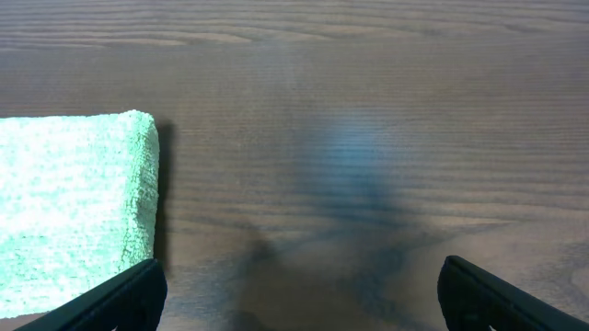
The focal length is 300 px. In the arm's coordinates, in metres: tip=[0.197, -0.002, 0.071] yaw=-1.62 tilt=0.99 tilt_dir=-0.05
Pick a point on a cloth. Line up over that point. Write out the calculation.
Cloth: pixel (80, 160)
Where the gripper would land: (295, 301)
Offset right in the image ≈ -0.123 m
Offset up in the image ≈ 0.069 m
Image right, in the arm's axes = (cos(yaw), sin(yaw)) = (cos(-1.62), sin(-1.62)) = (-0.049, -0.999)
Image up, in the arm's axes = (-sin(yaw), cos(yaw)) = (0.999, -0.049)
Move = offset right * image right + offset up * image up = -0.123 * (-0.049, -0.999) + 0.069 * (0.999, -0.049) = (0.075, 0.119) m
New position = tip + move = (0.197, -0.002) + (0.075, 0.119) = (0.272, 0.117) m
Length of the move = sqrt(0.075^2 + 0.119^2) = 0.141 m
Already lined up (within 0.02 m)? 0.141 >= 0.02, so no
